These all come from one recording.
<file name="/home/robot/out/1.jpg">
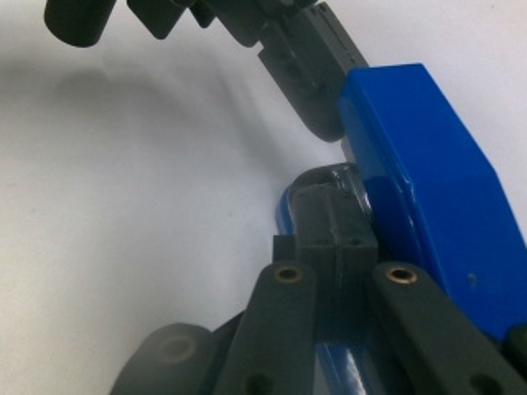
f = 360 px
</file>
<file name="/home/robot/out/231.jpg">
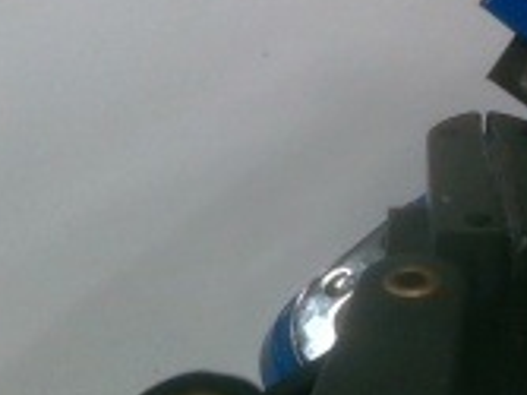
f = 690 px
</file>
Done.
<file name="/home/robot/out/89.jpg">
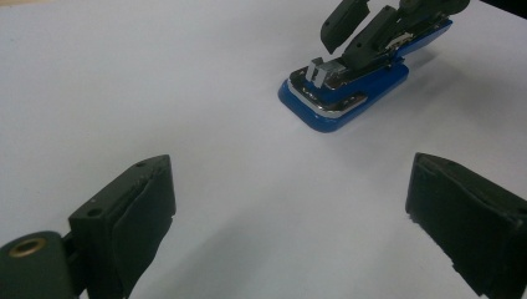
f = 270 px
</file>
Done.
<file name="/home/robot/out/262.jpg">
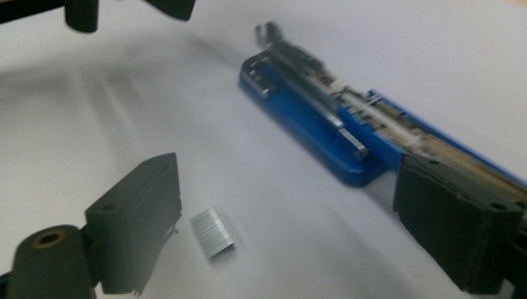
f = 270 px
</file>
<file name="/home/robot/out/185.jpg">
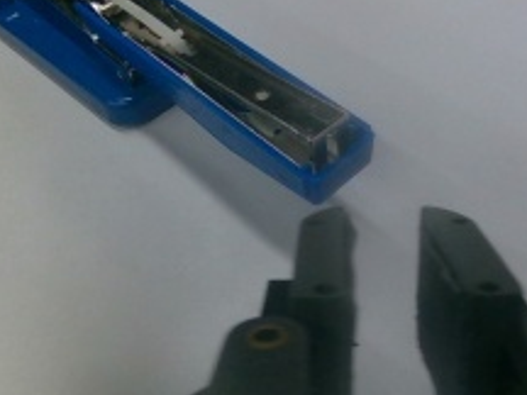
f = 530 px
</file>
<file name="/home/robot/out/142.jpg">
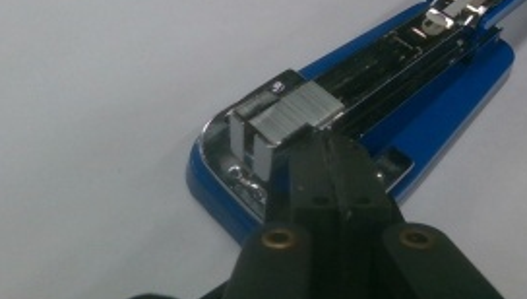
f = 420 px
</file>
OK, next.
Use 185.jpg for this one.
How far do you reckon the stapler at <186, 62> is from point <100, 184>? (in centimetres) About 5 cm.
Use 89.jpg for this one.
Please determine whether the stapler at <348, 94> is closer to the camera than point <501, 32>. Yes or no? Yes.
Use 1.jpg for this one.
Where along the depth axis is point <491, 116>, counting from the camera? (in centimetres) About 18 cm.
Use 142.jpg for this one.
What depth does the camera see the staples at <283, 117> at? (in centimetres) About 9 cm.
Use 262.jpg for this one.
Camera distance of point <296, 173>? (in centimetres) About 16 cm.
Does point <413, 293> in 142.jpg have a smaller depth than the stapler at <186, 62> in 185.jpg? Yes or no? Yes.
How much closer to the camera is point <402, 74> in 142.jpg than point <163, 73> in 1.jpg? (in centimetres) 7 cm.
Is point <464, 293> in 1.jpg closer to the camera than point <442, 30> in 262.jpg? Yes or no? Yes.
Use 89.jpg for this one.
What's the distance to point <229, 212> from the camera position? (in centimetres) About 15 cm.
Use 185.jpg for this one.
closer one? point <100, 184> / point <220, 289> Point <220, 289>.
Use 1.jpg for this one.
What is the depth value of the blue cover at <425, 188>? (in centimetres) About 7 cm.
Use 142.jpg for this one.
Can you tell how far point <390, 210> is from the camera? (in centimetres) About 7 cm.
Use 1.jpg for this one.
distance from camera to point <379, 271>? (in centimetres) About 7 cm.
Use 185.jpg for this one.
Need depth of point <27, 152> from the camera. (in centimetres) About 19 cm.
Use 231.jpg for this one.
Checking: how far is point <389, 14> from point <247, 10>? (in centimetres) About 5 cm.
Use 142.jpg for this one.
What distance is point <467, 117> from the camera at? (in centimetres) About 15 cm.
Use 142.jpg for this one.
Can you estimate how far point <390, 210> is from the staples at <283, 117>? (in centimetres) About 3 cm.
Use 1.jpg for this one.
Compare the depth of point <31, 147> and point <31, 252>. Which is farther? Point <31, 147>.
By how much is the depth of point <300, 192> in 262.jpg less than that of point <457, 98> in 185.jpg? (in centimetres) 4 cm.
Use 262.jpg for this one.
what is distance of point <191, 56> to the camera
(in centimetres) About 26 cm.
